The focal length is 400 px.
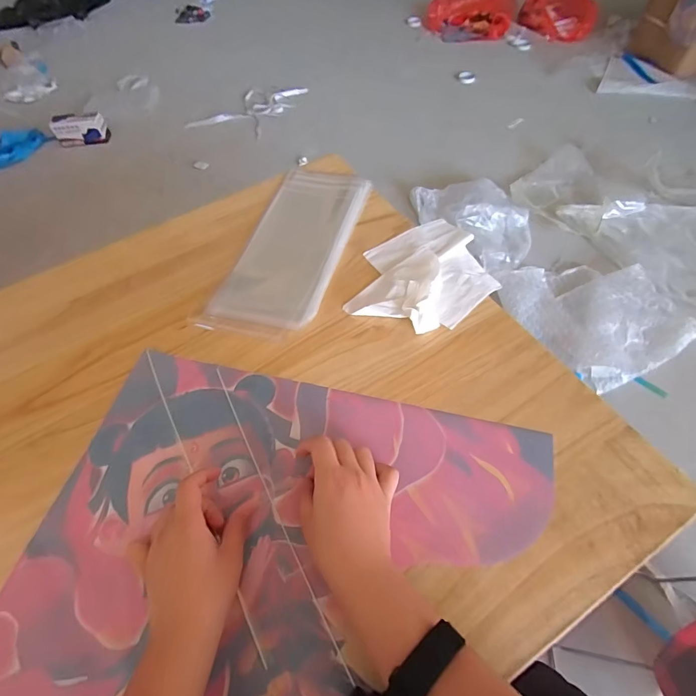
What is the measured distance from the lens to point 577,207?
1.296m

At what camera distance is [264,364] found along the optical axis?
52.5cm

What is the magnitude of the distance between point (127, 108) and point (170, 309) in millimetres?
1779

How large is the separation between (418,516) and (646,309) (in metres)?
1.014

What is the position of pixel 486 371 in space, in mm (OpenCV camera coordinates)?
(174, 30, 498)

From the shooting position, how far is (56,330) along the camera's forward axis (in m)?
0.574

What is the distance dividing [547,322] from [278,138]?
1320 millimetres

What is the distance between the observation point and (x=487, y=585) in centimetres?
37.7

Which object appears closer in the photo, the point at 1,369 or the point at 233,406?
the point at 233,406

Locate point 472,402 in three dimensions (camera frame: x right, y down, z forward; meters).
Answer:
(0.150, 0.066, 0.479)

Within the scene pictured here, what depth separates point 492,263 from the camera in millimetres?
1185

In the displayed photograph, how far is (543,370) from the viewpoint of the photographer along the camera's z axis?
0.491m

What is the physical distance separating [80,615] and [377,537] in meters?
0.299

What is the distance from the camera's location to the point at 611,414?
1.492ft

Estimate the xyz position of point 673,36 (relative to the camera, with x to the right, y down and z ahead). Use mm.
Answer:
(1178, -1126, 1437)

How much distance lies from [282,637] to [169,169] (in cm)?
170.9

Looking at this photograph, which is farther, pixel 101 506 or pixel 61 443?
pixel 61 443

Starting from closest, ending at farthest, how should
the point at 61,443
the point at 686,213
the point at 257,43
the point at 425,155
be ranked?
the point at 61,443 < the point at 686,213 < the point at 425,155 < the point at 257,43

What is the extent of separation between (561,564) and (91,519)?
1.597 feet

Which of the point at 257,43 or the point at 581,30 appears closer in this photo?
the point at 581,30

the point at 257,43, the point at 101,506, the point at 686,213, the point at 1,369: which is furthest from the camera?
the point at 257,43

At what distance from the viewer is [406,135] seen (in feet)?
5.784

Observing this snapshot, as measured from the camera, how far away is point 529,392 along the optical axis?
0.478m
